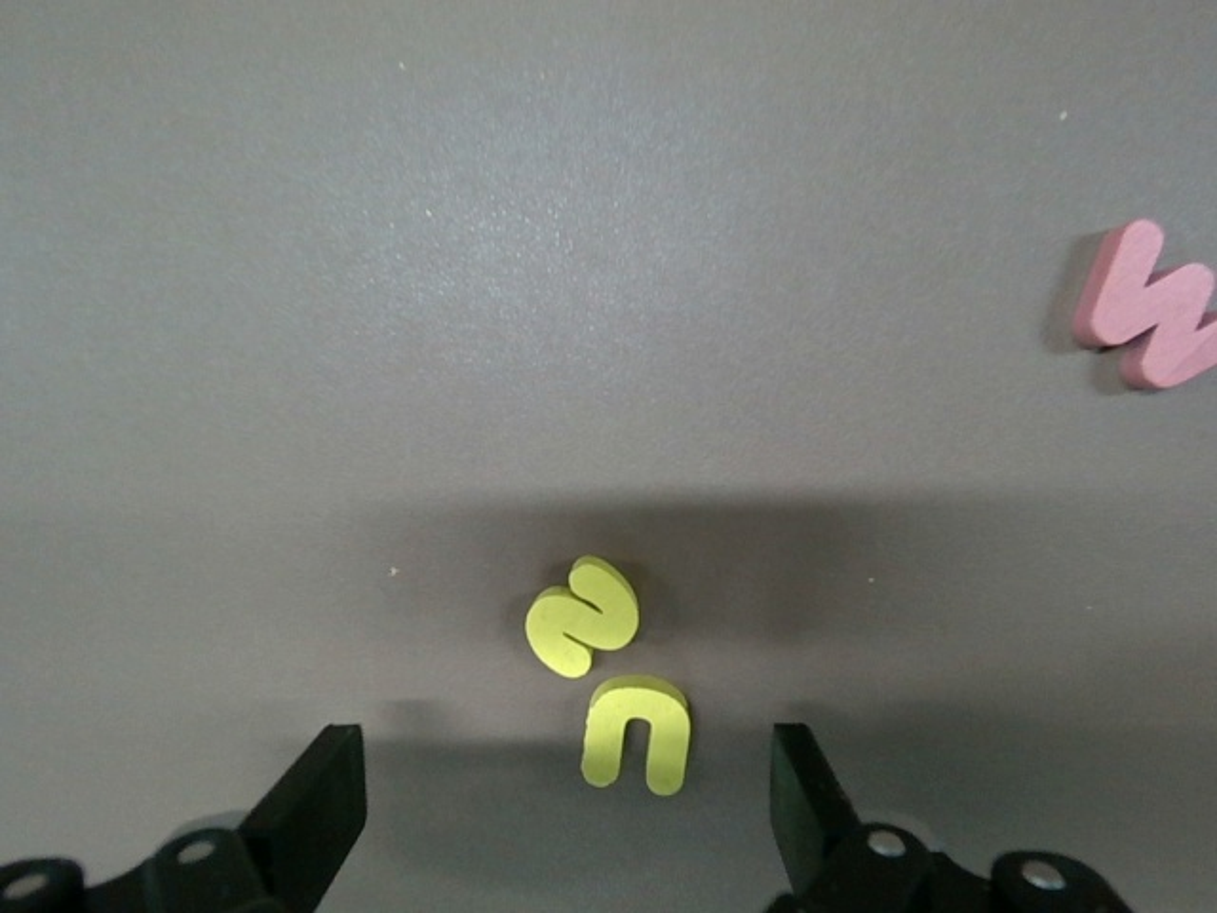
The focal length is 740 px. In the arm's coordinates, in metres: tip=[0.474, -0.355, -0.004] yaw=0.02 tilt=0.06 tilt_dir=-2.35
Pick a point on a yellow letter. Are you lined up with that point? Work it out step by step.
Yellow letter: pixel (628, 699)
Where the gripper would land: (570, 732)
Error right in the picture ≈ 0.013 m
Error up in the picture ≈ 0.011 m
Picture right, in the arm's axes = (cos(yaw), sin(yaw)) = (cos(0.02), sin(0.02)) = (1.000, 0.020)
Picture up, in the arm's axes = (-sin(yaw), cos(yaw)) = (-0.020, 1.000)
Move = error right · picture right + error up · picture up = 0.013 · (1.000, 0.020) + 0.011 · (-0.020, 1.000) = (0.013, 0.011) m
Goal = tip + move = (0.474, -0.355) + (0.013, 0.011) = (0.487, -0.344) m
Distance to move = √(0.013² + 0.011²) = 0.017 m
Lined up (within 0.02 m)? 0.017 < 0.02, so yes
